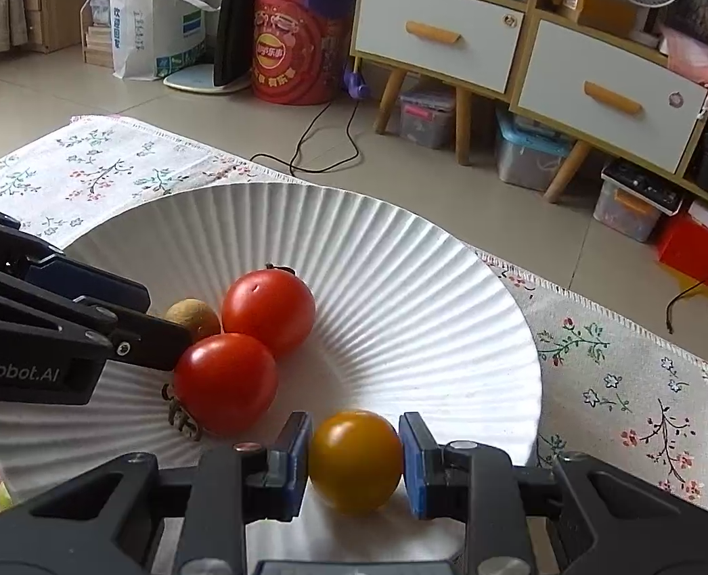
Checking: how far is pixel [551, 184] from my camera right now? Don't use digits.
Forty-one inches
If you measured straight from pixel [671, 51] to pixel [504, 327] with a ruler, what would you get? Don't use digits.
Thirty-six inches
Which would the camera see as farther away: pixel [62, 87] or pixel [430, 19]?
Pixel [62, 87]
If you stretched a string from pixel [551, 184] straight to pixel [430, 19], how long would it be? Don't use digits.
Seventeen inches
